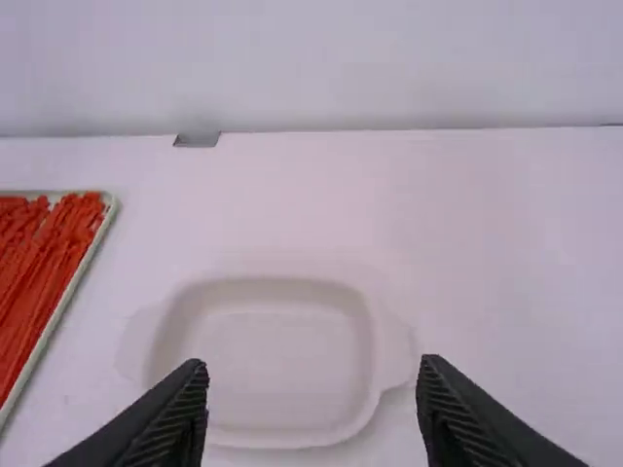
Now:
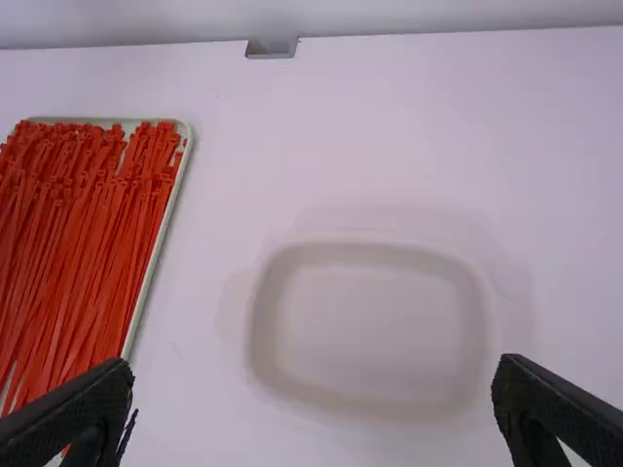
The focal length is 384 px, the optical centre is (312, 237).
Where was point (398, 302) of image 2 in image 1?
[300, 331]
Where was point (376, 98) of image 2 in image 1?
[282, 174]
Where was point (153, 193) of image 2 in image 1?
[69, 250]
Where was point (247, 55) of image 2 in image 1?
[175, 145]
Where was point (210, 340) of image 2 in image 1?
[110, 385]
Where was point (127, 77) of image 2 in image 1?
[60, 159]
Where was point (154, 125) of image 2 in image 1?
[80, 195]
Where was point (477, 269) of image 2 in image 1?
[363, 288]
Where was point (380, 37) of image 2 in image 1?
[286, 133]
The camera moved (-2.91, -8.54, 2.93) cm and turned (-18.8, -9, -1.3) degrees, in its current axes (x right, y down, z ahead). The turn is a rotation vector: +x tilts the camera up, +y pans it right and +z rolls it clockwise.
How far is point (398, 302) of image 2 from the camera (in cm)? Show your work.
Match in image 1: (300, 331)
Lens distortion: small
Without the rotation = (300, 331) rotated by (18.8, 9, 1.3) degrees = (360, 203)
Shift in y = 203 − 302 = -99 px
Pixels from centre = 203 − 237 = -34 px
Depth = (focal length × move down − pixels from centre × move ahead) ÷ shift = (384 × (-8.54) − (-34) × 2.93) ÷ (-99) = (-3279.36 − (-99.62)) ÷ (-99) = -3179.74 ÷ (-99) = 32.1 cm
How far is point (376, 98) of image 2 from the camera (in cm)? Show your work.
Match in image 1: (282, 174)
Lens distortion: small
Without the rotation = (282, 174) rotated by (18.8, 9, 1.3) degrees = (346, 31)
Shift in y = 31 − 98 = -67 px
Pixels from centre = 31 − 237 = -206 px
Depth = (focal length × move down − pixels from centre × move ahead) ÷ shift = (384 × (-8.54) − (-206) × 2.93) ÷ (-67) = (-3279.36 − (-603.58)) ÷ (-67) = -2675.78 ÷ (-67) = 39.9 cm
